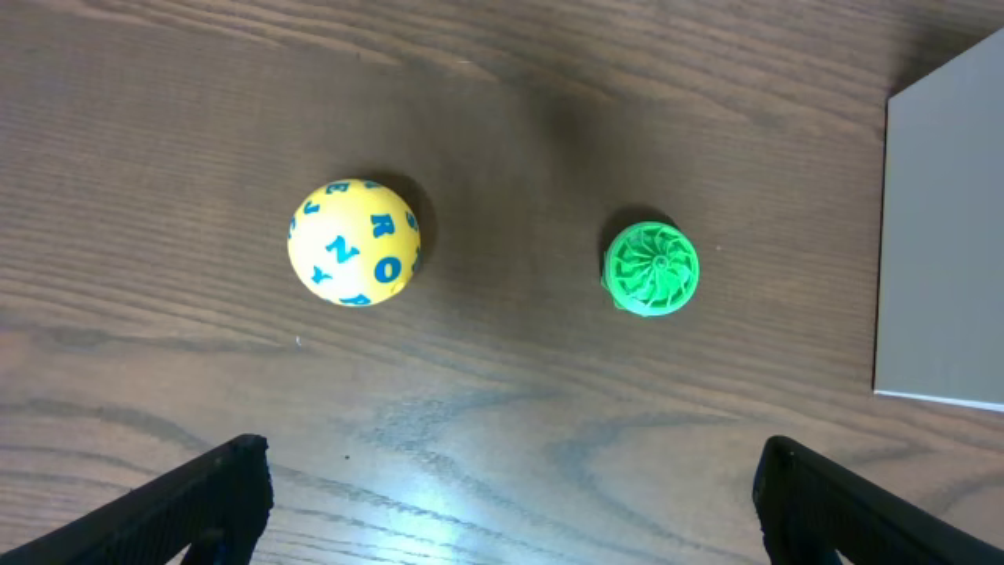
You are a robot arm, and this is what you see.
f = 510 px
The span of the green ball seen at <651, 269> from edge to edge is five centimetres.
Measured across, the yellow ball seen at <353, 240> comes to six centimetres.
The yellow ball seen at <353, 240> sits twenty-four centimetres from the camera.
